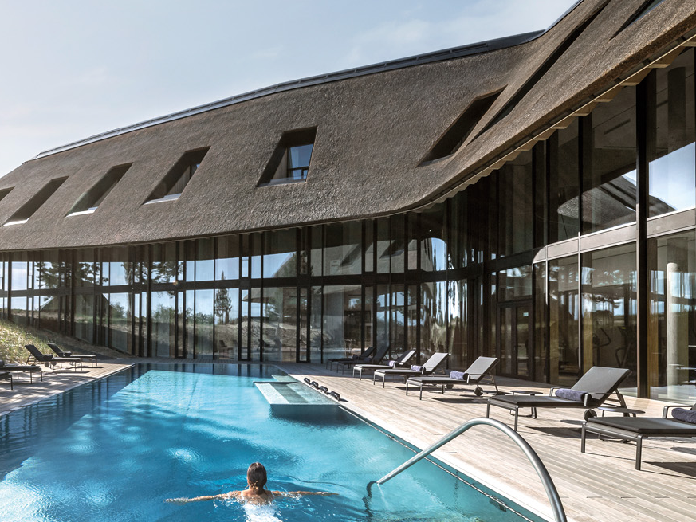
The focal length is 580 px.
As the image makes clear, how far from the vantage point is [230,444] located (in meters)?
7.37

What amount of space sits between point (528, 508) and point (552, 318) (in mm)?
9386

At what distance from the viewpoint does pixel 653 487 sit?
4.86m

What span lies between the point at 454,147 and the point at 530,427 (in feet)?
35.4

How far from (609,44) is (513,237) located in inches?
211

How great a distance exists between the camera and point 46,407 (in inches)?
337

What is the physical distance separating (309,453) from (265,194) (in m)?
12.1

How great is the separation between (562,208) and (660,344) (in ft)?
11.9

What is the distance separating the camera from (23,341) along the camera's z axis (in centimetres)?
1722

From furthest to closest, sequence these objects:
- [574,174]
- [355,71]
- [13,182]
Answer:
[13,182] > [355,71] > [574,174]

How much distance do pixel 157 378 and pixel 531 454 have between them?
12.9m

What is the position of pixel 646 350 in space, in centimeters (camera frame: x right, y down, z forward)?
(463, 157, 1057)

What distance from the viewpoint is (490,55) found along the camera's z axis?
19498 millimetres

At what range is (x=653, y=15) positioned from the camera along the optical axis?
907 centimetres

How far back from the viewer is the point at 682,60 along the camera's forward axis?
10519mm

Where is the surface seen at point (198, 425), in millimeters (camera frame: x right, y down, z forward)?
(-2367, 2563, 8428)

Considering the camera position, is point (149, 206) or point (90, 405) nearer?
point (90, 405)

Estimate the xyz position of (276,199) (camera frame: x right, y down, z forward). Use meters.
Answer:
(-2.40, -1.77, 17.81)

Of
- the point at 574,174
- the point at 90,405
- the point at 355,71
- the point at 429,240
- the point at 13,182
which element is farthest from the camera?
the point at 13,182

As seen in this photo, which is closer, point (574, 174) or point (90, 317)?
point (574, 174)

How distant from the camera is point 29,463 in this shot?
5.37 metres

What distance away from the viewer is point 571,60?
12.1 m

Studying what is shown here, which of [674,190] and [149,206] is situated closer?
[674,190]
